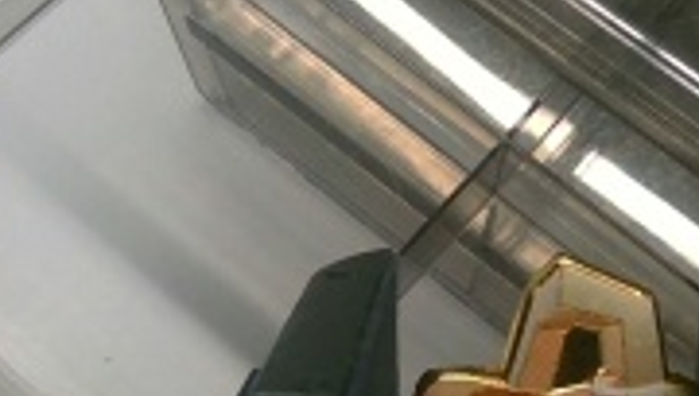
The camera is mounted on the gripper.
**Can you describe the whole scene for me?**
A clear, see-through container with straight walls and bright reflections runs diagonally across the upper right, and a plain pale surface lies to the left. At the bottom there is a dark, smooth piece that looks like a gripper finger, with a shiny gold-coloured object to its right. The picture is slightly blurry.

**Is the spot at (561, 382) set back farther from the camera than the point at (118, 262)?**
no

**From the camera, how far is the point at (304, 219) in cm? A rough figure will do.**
20 cm

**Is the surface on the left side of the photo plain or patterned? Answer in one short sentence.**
It is plain.

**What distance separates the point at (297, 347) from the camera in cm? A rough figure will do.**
8 cm

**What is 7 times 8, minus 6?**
It's 50.

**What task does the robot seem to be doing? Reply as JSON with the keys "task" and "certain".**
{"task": "possibly handling a shiny gold-coloured item near a clear container", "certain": false}

